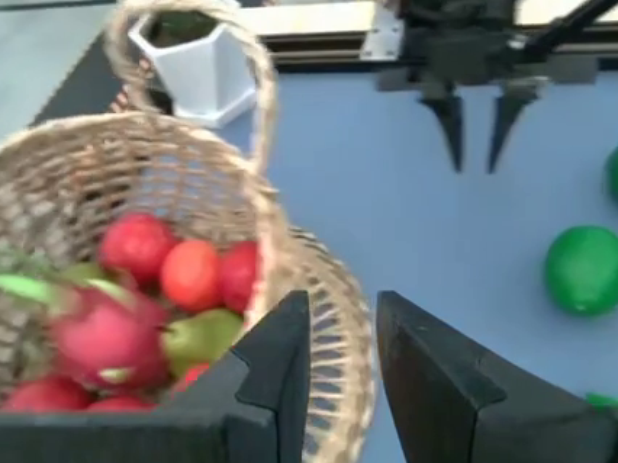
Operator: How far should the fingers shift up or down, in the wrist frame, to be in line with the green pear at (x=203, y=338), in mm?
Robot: Target offset 163 mm down.
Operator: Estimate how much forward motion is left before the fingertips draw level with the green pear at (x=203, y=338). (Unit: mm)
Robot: Something like 237 mm.
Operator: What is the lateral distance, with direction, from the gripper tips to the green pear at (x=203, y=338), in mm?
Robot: 95 mm to the left or so.
